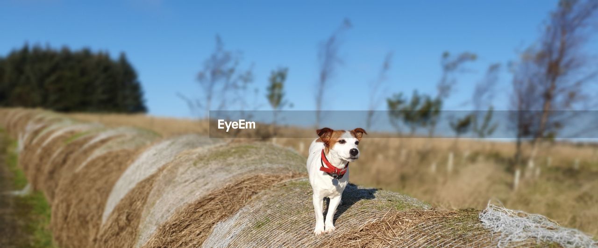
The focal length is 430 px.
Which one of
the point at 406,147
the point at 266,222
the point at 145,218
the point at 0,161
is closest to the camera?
the point at 266,222

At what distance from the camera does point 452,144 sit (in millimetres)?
28562

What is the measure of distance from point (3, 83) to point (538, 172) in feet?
223

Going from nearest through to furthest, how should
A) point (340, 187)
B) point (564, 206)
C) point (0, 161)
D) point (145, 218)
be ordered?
point (340, 187)
point (145, 218)
point (564, 206)
point (0, 161)

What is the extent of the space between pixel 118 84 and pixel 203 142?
64.8 metres

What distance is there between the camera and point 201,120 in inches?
564

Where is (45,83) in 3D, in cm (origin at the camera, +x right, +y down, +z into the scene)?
(-3483, -559, 5938)

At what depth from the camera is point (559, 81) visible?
1756 cm

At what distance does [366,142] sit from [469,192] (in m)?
10.4

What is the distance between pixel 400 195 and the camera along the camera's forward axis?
4.11 metres

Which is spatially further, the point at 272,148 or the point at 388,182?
the point at 388,182

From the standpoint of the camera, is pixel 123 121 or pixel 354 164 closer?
pixel 354 164

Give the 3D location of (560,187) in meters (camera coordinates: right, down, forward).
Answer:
(10.20, 2.48, 16.86)

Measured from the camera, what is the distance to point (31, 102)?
2254 inches

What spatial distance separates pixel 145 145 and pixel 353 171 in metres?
7.81

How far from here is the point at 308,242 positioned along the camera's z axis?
3412 millimetres

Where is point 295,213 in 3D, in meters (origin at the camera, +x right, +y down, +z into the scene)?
(-0.04, 0.82, 3.94)

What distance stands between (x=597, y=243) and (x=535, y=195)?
440 inches

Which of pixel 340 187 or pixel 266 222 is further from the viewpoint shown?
pixel 266 222

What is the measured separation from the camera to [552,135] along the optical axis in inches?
736

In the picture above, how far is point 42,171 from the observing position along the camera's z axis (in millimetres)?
13477

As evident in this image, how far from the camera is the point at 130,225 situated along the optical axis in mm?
6359

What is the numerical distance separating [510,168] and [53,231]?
21735 mm
